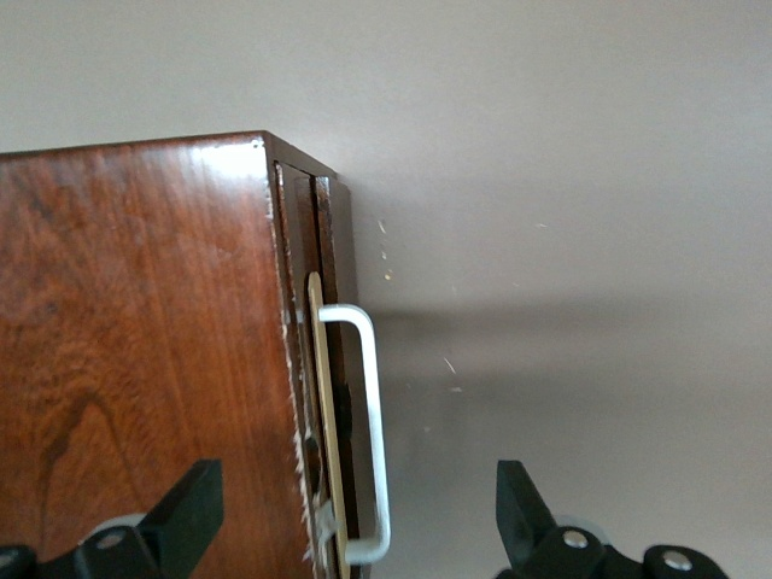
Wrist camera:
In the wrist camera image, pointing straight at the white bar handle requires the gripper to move down.
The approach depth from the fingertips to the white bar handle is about 11.7 cm.
